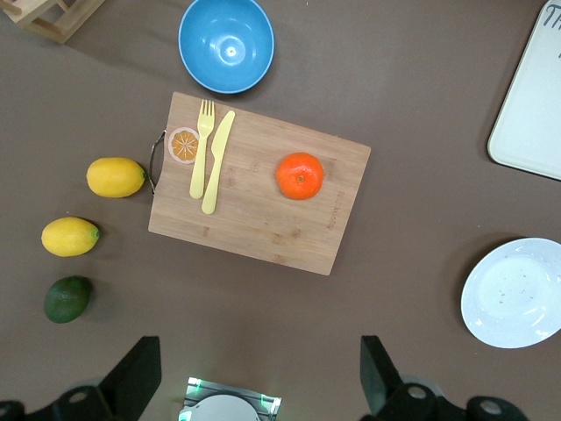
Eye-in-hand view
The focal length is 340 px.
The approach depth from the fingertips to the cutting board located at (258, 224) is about 16.8 inches.
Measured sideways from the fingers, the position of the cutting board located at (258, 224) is 1.3 inches to the left.
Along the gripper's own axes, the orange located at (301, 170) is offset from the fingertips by 1.4 inches to the right, 3.8 inches up and 13.9 inches forward.
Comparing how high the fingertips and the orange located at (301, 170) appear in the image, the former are lower.
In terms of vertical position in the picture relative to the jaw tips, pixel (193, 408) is further down.
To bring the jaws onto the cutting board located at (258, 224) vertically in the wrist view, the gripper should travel 0.3 inches up.
